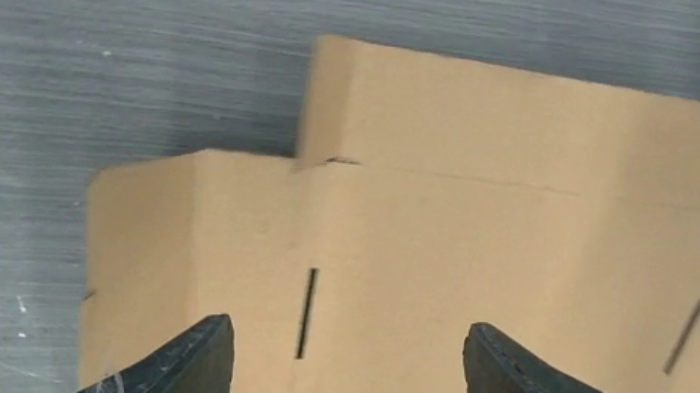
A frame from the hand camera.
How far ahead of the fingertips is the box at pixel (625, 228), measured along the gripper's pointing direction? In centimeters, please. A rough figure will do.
14 centimeters.
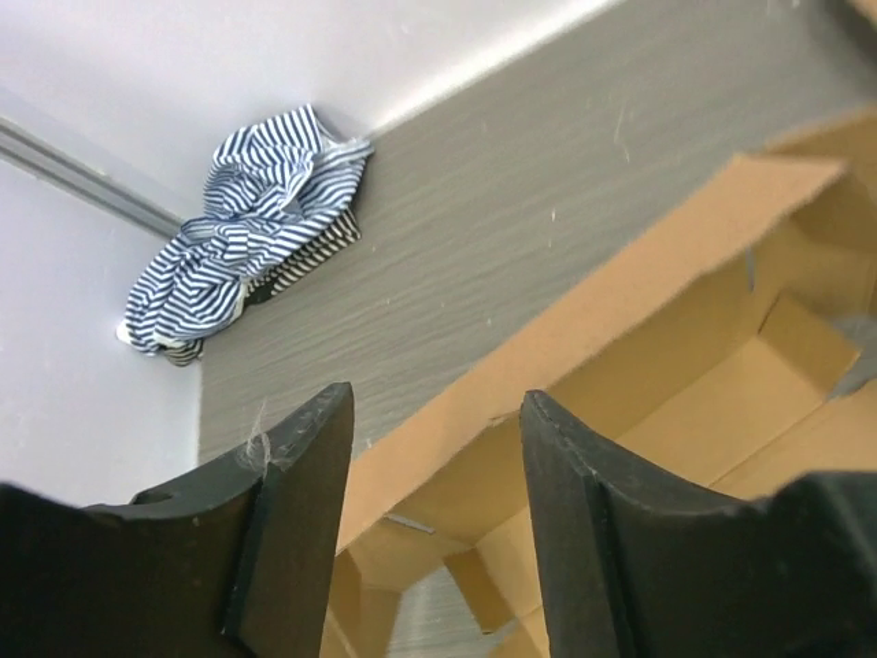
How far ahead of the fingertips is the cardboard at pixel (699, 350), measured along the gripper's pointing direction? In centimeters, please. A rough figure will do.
12 centimeters.
